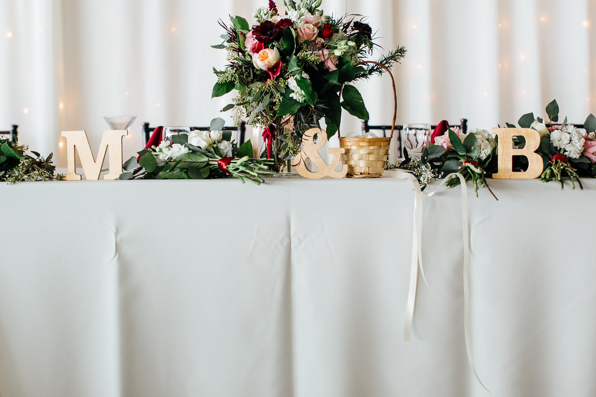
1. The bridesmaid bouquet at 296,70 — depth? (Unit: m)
1.34
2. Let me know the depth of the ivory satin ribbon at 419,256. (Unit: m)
1.23
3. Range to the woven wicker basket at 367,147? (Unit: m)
1.39
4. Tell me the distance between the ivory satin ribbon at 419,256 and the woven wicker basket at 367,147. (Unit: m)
0.35
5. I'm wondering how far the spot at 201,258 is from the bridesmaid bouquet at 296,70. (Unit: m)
0.60
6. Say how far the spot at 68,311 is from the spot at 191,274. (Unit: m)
0.36
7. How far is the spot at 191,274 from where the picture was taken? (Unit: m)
1.29
